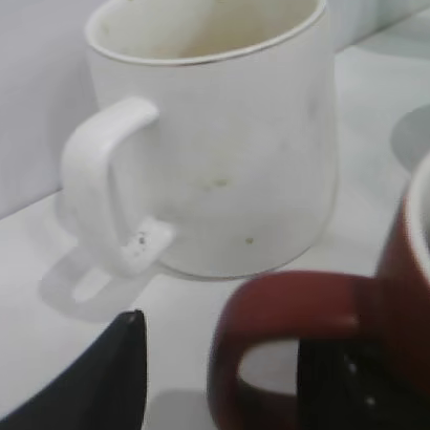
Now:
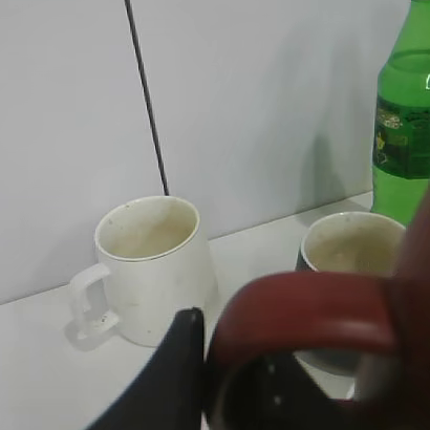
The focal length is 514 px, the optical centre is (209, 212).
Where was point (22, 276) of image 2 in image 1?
out of view
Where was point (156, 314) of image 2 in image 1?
[268, 195]
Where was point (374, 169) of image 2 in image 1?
out of view
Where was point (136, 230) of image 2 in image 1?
[149, 45]
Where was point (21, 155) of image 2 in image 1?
out of view
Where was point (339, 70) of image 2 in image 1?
out of view
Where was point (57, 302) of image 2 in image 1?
out of view
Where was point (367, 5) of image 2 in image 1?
out of view
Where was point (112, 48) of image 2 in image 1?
out of view
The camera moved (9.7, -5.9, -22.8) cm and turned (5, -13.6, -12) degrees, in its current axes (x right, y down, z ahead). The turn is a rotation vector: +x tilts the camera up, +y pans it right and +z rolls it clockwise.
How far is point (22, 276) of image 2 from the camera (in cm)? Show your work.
Same point in image 1: out of view, so can't triangulate
Depth ≈ 46.1 cm
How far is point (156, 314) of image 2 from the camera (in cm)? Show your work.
Same point in image 1: (268, 195)
Lens distortion: small
With the camera's turn undone = (268, 195) rotated by (-5, 13.6, 12) degrees = (395, 267)
Disparity in x = 395 − 156 = 239 px
Pixels from centre = 395 − 209 = 186 px
Depth = (focal length × move right − pixels from centre × move ahead) / disparity = (514 × 9.7 − 186 × (-22.8)) / 239 = (4985.8 − (-4240.8)) / 239 = 9226.6 / 239 = 38.6 cm
